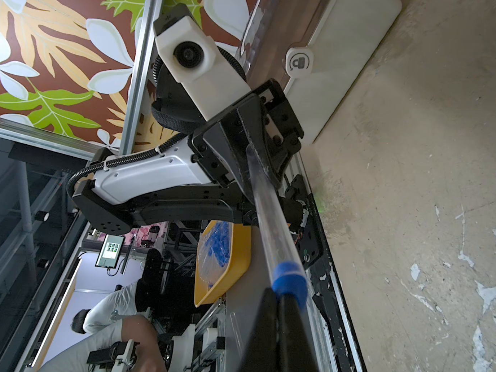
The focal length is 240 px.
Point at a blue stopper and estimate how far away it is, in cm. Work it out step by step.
Pixel: (289, 277)
Edge pixels: (272, 282), (307, 287)
Size in the image = √((307 − 272)² + (287 − 282)²) = 35 px
Real size ≈ 1.3 cm
Distance from the camera = focal length × real size ÷ size in the image = 240 × 1.3 ÷ 35 = 8.9 cm
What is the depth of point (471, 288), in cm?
24.3
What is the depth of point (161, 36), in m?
0.174
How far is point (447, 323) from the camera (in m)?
0.253
